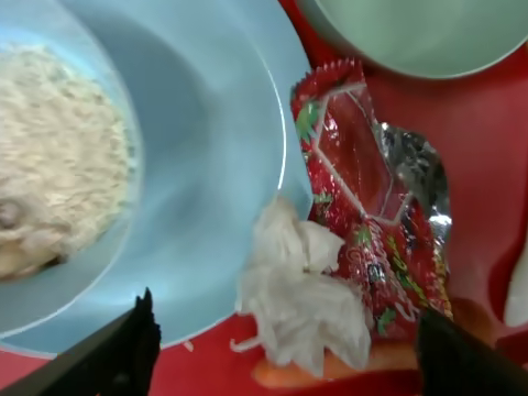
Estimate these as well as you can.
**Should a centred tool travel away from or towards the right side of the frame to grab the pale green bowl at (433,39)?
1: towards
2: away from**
1

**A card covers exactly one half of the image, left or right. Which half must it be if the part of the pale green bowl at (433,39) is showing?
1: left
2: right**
1

